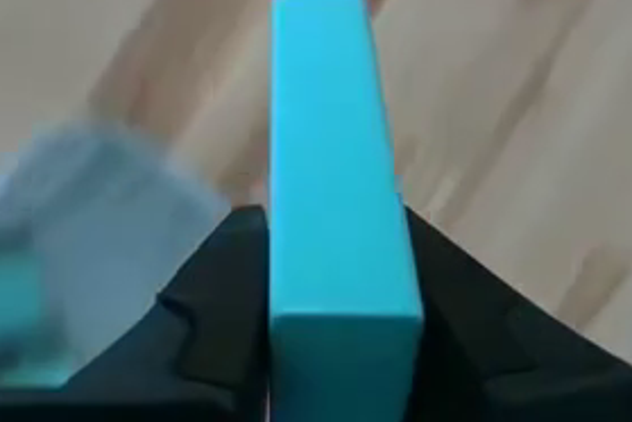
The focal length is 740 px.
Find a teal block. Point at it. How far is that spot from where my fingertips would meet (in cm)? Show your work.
Where the fingertips would meet: pixel (322, 246), depth ≈ 11.0 cm
Teal block: pixel (347, 316), depth ≈ 7.2 cm
Ahead = object depth − fingertip depth = 7.2 − 11.0 = -3.8 cm
Right of the fingertips ≈ -0.1 cm
Down from the fingertips ≈ 0.0 cm
Distance = √(ahead² + right² + down²) = √((-3.8)² + (-0.1)² + 0.0²) = 3.8 cm
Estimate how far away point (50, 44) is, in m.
0.30
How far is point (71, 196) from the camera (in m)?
0.31
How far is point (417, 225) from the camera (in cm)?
9.8
